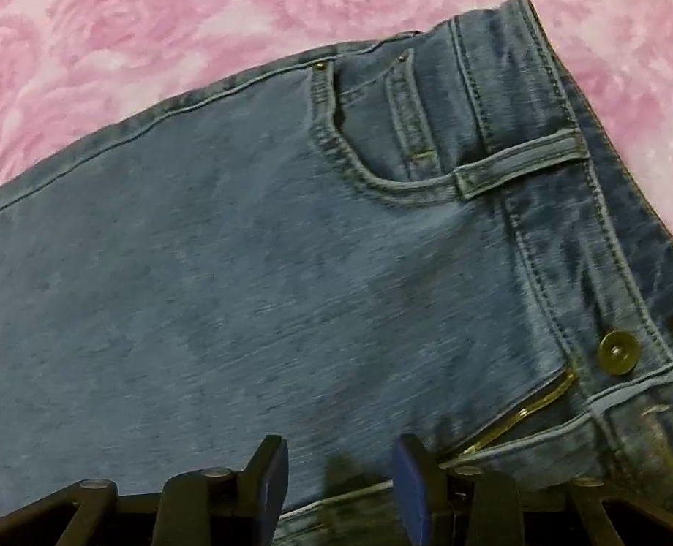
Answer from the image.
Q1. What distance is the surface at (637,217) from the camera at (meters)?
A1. ~0.199 m

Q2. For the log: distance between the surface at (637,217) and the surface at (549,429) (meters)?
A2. ~0.094 m

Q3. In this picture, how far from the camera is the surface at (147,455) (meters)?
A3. ~0.216 m

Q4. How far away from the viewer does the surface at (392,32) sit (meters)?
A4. ~0.263 m

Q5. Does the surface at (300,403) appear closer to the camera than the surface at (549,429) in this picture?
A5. nope

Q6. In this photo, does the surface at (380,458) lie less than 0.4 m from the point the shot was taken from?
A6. yep

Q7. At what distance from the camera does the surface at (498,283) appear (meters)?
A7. ~0.200 m

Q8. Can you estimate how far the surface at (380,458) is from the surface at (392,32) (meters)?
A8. ~0.205 m

